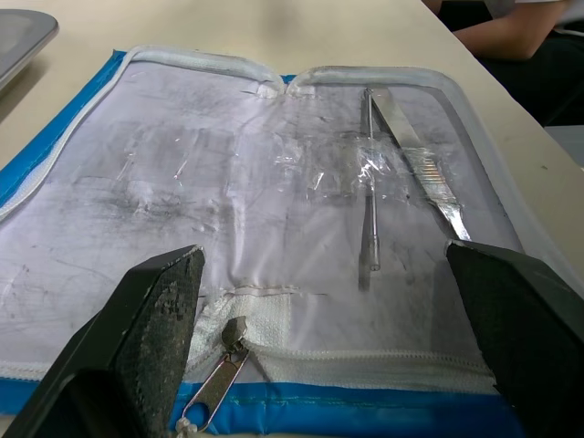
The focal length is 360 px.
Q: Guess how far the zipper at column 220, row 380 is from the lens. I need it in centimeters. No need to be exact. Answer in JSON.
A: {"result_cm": 8}
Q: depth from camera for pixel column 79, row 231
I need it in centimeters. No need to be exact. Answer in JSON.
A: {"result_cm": 12}
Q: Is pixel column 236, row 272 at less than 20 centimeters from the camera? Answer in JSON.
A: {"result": true}
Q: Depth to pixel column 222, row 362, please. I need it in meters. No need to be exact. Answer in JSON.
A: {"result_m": 0.09}
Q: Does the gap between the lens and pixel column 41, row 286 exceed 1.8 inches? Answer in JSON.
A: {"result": true}
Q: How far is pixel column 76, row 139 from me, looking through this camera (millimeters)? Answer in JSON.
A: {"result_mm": 145}
